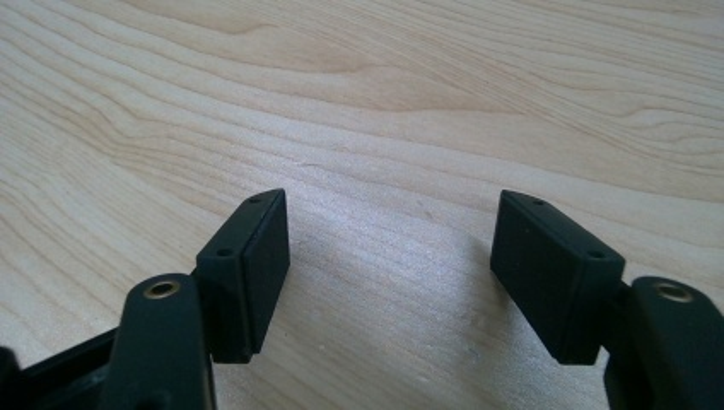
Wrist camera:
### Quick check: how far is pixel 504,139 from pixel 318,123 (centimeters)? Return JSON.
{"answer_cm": 6.6}

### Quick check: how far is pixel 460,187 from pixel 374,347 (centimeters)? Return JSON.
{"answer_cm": 5.7}

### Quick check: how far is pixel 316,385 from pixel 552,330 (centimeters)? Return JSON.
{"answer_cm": 5.6}

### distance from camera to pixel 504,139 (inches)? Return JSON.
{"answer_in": 5.2}

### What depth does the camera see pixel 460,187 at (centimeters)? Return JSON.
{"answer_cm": 12.1}

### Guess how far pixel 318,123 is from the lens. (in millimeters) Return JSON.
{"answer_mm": 133}

